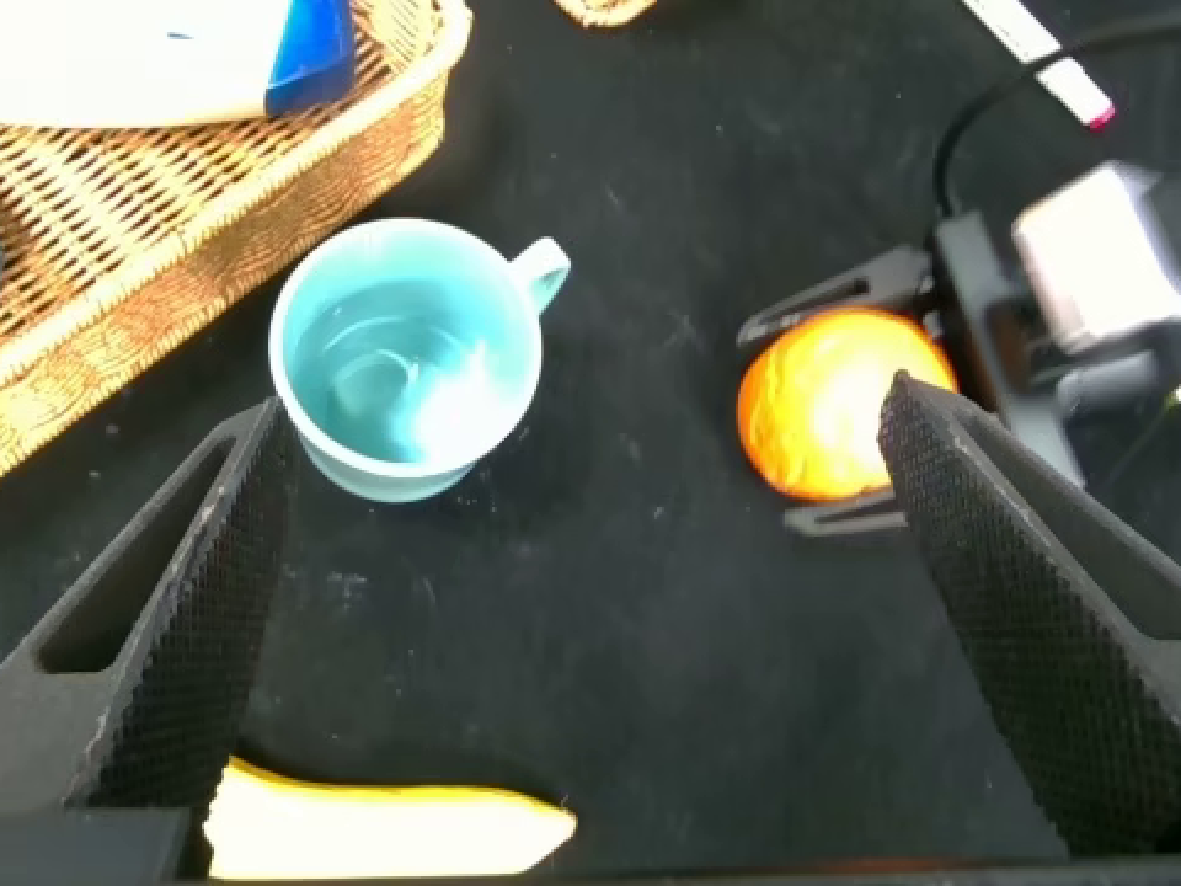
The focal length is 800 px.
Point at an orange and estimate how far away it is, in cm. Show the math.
Pixel: (815, 385)
Endpoints: (776, 488), (895, 316)
Span in the image = √((895 - 776)² + (488 - 316)²) = 209 px
True span ≈ 7.6 cm
Depth = focal length × true span / span in the image = 800 × 7.6 / 209 = 29.1 cm
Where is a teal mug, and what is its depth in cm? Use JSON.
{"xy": [404, 323], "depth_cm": 30.1}
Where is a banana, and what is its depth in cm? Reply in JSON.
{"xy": [296, 828], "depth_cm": 25.7}
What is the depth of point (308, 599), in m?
0.300
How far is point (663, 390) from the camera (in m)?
0.350
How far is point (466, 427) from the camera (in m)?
0.313
